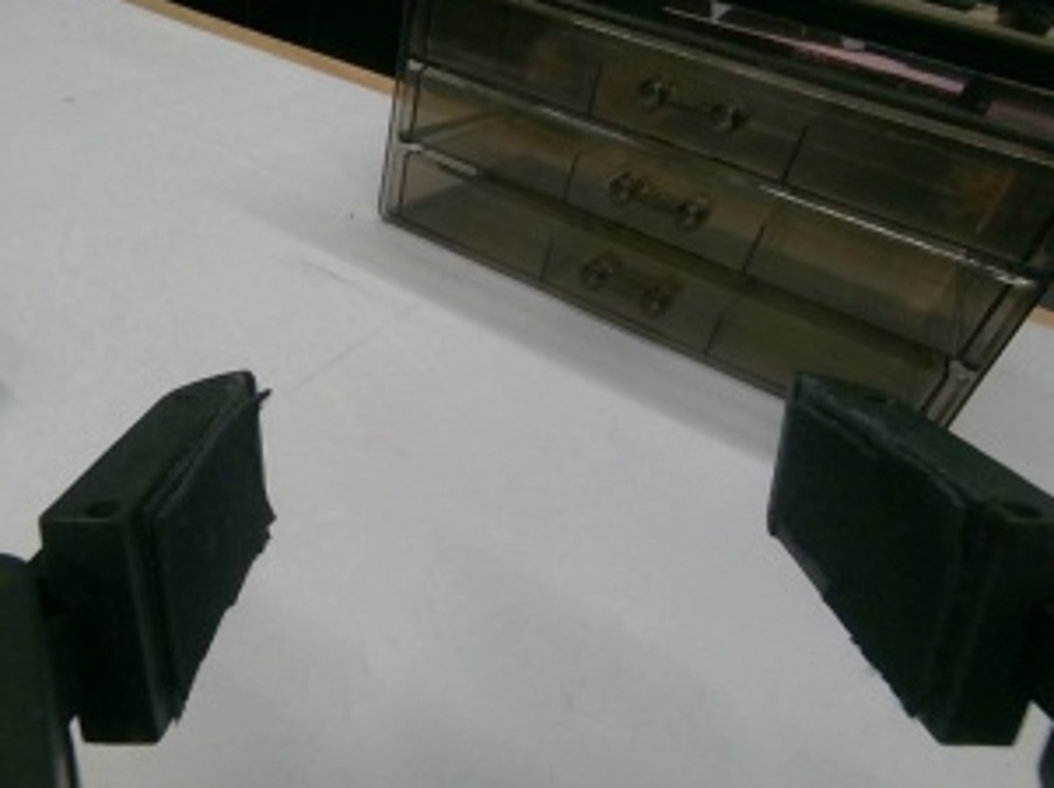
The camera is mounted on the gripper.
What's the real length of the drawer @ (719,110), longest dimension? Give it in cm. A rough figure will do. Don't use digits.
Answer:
seven centimetres
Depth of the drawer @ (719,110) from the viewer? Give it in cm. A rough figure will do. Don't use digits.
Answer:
twenty-five centimetres
